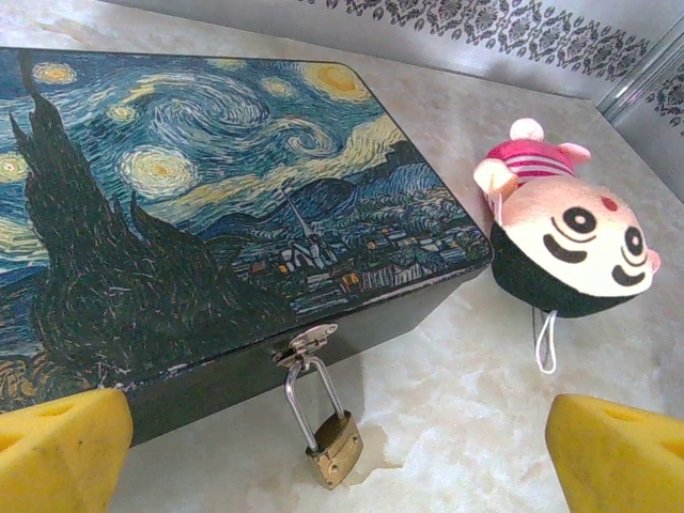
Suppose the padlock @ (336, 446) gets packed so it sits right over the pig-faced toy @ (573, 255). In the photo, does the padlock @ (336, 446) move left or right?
right
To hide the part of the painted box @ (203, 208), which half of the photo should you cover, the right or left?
left
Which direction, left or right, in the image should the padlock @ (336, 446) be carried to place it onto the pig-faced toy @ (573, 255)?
right
